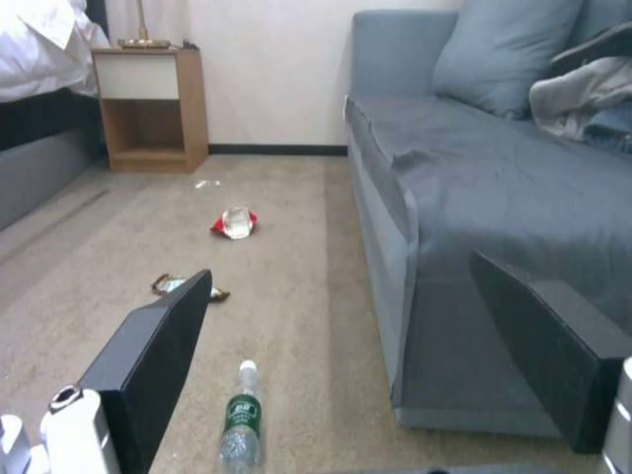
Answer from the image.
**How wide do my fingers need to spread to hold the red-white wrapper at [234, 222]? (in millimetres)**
111 mm.

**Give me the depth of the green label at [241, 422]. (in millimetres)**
480 mm.

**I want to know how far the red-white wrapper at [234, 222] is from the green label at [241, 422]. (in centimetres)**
68.3 cm.

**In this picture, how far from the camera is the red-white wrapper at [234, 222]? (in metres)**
1.098 m.

